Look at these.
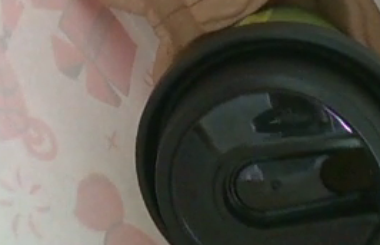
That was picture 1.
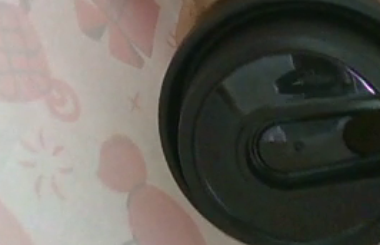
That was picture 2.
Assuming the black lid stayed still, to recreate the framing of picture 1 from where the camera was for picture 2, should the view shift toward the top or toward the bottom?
Toward the top.
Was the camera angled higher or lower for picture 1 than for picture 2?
Higher.
